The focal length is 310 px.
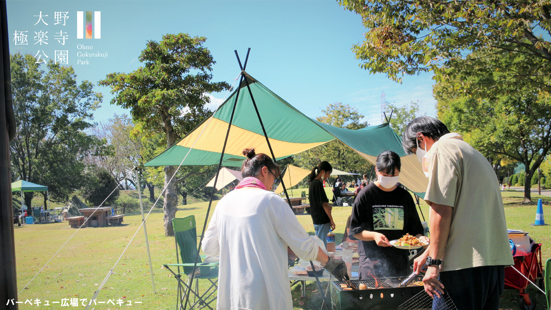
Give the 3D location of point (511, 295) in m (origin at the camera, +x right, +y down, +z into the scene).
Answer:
(2.82, 1.68, 3.73)

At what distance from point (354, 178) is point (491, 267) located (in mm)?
34433

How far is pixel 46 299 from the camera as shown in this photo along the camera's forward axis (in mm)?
4410

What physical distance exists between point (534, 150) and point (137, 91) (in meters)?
17.7

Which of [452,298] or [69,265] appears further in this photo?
[69,265]

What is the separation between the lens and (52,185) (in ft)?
61.2

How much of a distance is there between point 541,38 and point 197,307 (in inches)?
306

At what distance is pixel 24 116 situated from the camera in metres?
17.3

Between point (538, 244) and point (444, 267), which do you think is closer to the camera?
point (444, 267)

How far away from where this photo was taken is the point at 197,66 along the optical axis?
27.3 feet

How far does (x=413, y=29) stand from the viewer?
6.27 meters

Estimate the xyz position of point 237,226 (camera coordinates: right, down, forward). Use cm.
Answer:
(-20, 38, 163)

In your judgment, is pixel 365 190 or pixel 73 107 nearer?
pixel 365 190

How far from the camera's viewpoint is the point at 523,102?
45.8 feet

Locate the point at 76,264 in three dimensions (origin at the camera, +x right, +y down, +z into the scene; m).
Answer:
(-4.36, 2.40, 6.83)

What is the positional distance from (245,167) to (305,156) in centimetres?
2736

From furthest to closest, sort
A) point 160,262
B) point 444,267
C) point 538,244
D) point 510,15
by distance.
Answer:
point 160,262, point 510,15, point 538,244, point 444,267

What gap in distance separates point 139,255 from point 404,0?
797 cm

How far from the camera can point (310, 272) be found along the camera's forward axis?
2.99m

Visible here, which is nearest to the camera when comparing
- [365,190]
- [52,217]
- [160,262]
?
[365,190]

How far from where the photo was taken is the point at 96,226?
560 inches

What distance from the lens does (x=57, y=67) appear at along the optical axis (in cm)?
1903

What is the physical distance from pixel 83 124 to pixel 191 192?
12682mm
